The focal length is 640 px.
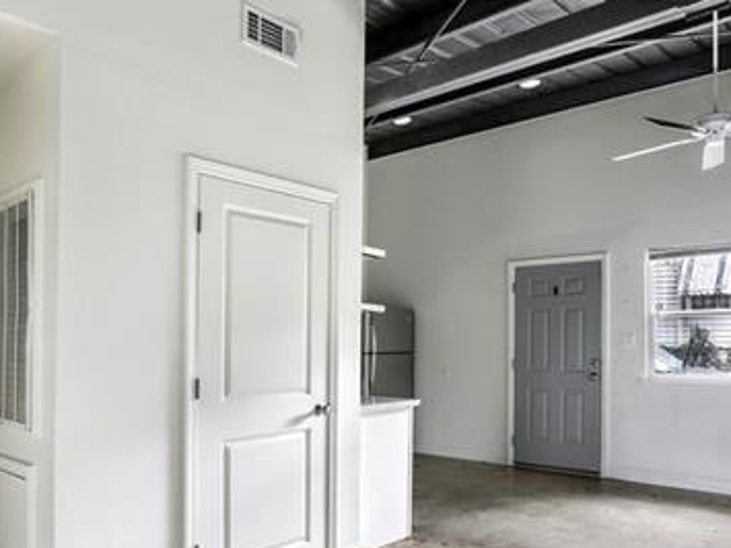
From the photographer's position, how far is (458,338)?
7.22 metres

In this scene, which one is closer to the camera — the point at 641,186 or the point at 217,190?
the point at 217,190

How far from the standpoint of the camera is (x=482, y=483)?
5874mm

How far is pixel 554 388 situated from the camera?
6370 mm

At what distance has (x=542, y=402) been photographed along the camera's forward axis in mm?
6447

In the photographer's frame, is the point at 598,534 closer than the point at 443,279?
Yes

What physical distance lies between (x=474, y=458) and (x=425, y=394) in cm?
96

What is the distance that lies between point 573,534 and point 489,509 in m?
0.83

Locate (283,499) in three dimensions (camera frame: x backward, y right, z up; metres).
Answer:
(-3.32, -0.44, -1.22)

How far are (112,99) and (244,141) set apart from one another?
2.26 ft

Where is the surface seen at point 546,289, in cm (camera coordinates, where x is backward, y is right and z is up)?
(-656, 189, -18)

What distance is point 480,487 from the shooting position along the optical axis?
5716 millimetres

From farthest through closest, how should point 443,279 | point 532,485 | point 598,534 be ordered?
point 443,279 → point 532,485 → point 598,534

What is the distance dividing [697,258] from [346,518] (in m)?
4.07

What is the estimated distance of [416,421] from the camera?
24.6 ft

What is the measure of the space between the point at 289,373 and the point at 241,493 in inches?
26.1

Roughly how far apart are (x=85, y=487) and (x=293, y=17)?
8.57 ft

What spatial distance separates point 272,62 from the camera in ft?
11.5

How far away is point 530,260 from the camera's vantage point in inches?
263

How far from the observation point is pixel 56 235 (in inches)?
103

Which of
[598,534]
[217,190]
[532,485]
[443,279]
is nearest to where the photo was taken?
[217,190]

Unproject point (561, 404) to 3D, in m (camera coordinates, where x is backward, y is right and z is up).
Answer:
(-6.31, 2.00, -1.34)

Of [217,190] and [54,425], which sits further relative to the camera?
[217,190]
